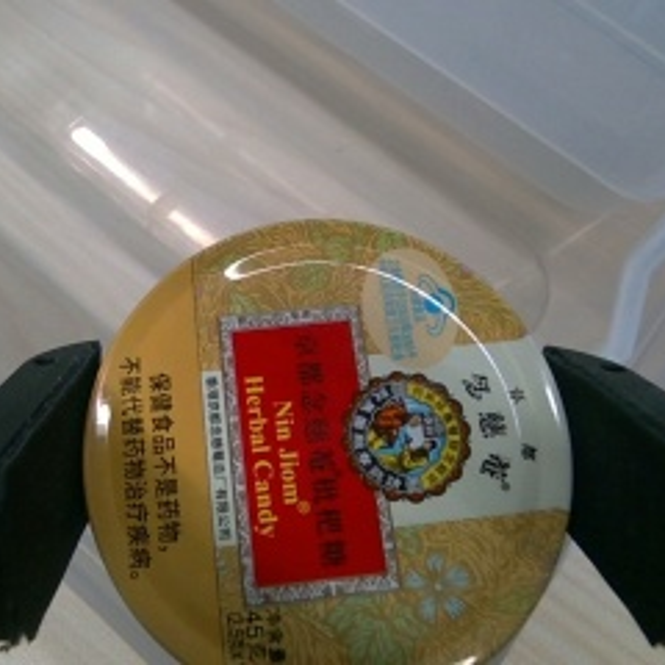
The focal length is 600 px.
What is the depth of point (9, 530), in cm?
6.5
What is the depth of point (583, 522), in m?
0.083
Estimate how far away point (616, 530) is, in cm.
7.7
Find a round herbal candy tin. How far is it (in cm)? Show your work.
Location: (328, 464)
Edges: (87, 441), (566, 441)
Span in pixels = 566 - 87 = 479 px
True span: about 6.4 cm
Depth = focal length * true span / span in pixels = 600 * 6.4 / 479 = 8.0 cm
